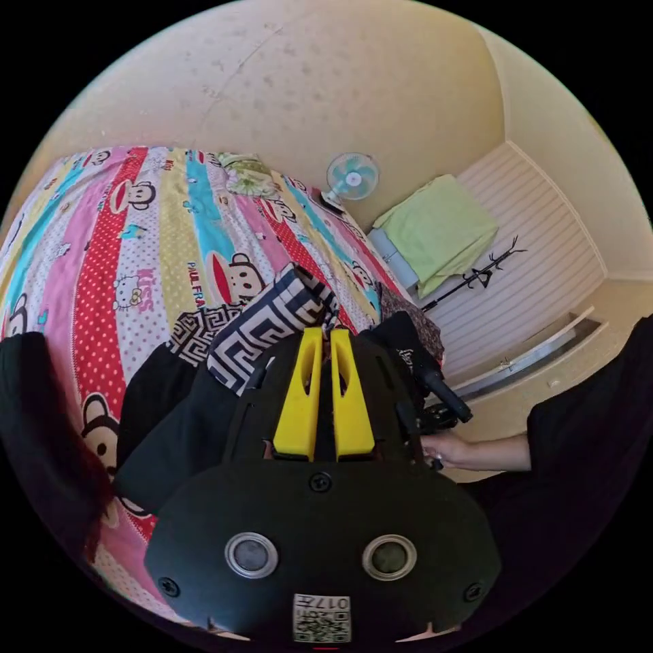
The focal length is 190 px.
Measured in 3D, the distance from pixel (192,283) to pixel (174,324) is 10.7 cm.
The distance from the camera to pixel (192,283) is 34.7 cm.
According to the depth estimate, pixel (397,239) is 175.9 cm from the camera.
